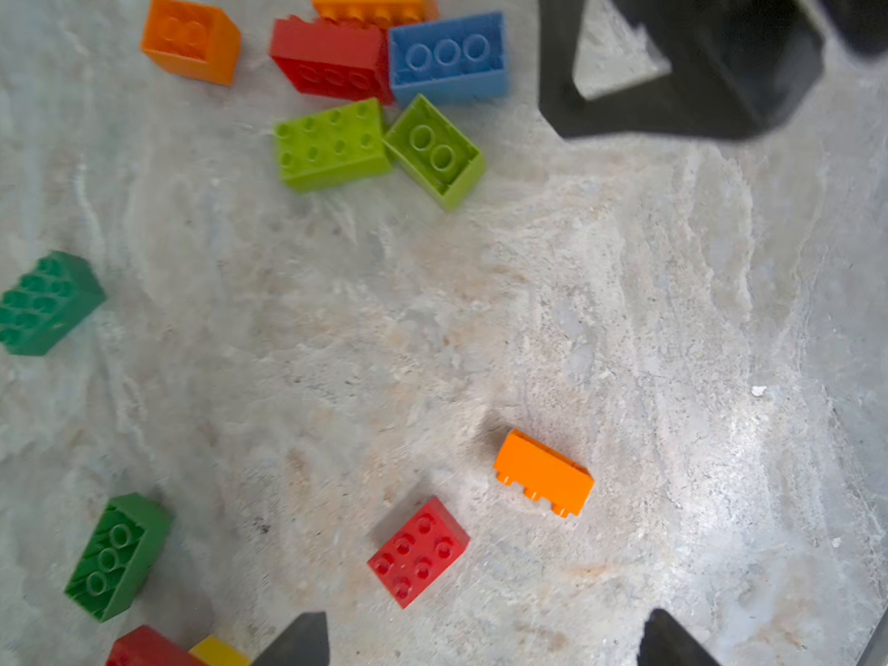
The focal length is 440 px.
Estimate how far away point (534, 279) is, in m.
0.244
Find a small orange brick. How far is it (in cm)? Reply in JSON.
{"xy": [543, 472], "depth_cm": 22.1}
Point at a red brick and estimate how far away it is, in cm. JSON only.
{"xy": [417, 550], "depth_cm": 23.4}
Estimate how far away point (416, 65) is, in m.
0.236
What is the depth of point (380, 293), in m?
0.259
